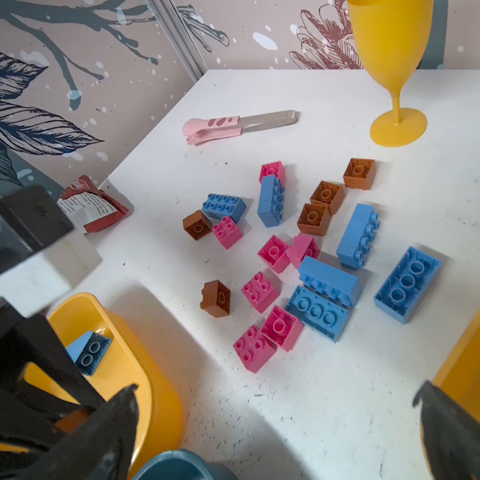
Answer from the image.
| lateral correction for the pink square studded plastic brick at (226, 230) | left |
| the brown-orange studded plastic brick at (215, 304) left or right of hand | left |
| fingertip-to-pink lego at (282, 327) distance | 21.3 centimetres |
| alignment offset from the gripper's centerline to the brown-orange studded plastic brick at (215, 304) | left 7.1 centimetres, down 12.5 centimetres |
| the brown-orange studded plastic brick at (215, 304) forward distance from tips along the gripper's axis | 19.9 centimetres |
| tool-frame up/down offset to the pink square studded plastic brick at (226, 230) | down 8.5 centimetres |
